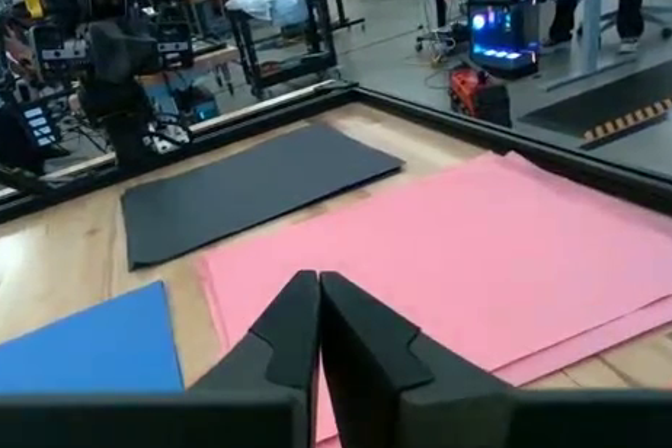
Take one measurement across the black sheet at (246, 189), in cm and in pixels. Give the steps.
Actual span ≈ 30.8 cm
Opposite edges: (126, 232), (369, 147)
Span in the image = √((369 - 126)² + (232 - 147)²) = 257 px
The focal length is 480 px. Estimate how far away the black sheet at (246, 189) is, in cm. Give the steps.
Distance from the camera = focal length · actual span / span in the image = 480 · 30.8 / 257 = 57.5 cm
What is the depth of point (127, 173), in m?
0.723
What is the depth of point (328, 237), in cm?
42.8
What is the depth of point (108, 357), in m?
0.357
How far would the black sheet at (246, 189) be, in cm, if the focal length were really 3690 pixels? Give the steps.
Distance from the camera = focal length · actual span / span in the image = 3690 · 30.8 / 257 = 442.2 cm
